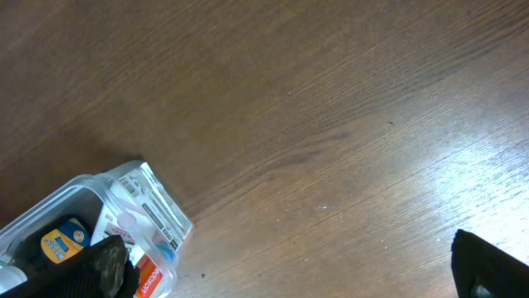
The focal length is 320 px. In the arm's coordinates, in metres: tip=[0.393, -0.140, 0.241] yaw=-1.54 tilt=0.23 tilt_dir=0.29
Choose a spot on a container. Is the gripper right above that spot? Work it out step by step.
Container: at (127, 191)
Spot straight below the gripper: (293, 123)
Offset right in the image ≈ -0.156 m
Offset up in the image ≈ -0.056 m
Image right, in the arm's axes = (cos(yaw), sin(yaw)) = (cos(-1.54), sin(-1.54)) = (0.031, -1.000)
Image up, in the arm's axes = (-sin(yaw), cos(yaw)) = (1.000, 0.031)
Move = offset right × image right + offset up × image up = -0.156 × (0.031, -1.000) + (-0.056) × (1.000, 0.031) = (-0.061, 0.154) m
Target = tip + move = (0.393, -0.140) + (-0.061, 0.154) = (0.332, 0.014) m
Distance to move = √((-0.061)² + 0.154²) = 0.166 m
Lined up (within 0.02 m)? 0.166 ≥ 0.02, so no
